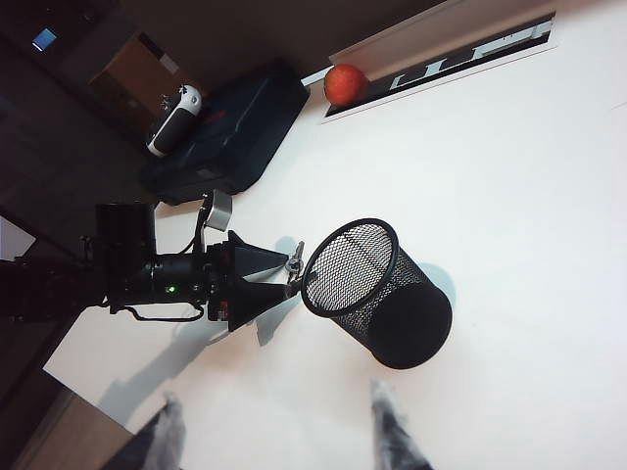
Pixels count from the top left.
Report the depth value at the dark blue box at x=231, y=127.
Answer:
Looks like 78.6 centimeters.
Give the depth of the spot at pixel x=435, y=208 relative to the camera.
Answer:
46.9 centimeters from the camera.
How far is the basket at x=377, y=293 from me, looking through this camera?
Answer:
Approximately 31.3 centimeters.
